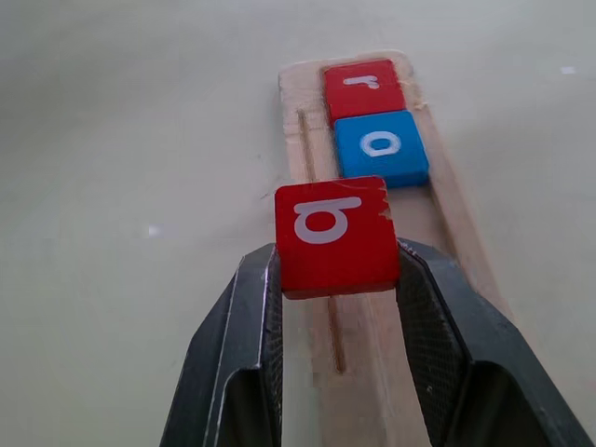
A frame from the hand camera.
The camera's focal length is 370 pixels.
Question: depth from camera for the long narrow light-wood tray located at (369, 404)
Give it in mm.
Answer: About 95 mm.

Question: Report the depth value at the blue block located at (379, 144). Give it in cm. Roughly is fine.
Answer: The depth is 13 cm.

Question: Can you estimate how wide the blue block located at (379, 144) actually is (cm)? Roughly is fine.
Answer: Somewhere near 3 cm.

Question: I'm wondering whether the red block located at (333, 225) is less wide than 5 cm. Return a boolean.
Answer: true

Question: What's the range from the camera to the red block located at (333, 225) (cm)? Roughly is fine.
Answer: It's roughly 10 cm from the lens.

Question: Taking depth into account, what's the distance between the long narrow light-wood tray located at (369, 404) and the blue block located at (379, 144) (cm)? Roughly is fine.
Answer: It's about 8 cm.

